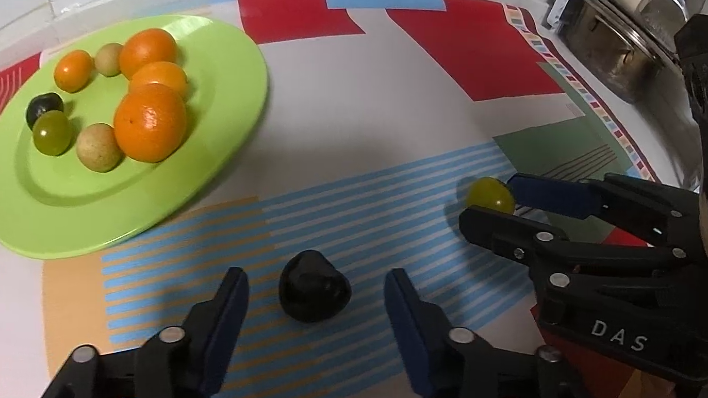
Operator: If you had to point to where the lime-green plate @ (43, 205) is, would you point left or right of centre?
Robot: left
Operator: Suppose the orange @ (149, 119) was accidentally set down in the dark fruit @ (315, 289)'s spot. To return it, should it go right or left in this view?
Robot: left
